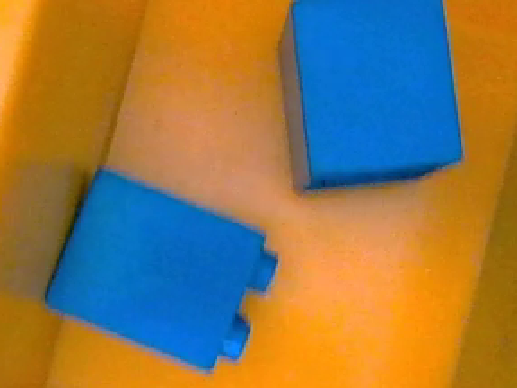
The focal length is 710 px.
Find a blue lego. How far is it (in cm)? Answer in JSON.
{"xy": [157, 268], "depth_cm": 14.6}
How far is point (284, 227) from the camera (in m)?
0.178
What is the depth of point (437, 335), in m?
0.174
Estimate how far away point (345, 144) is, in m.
0.145
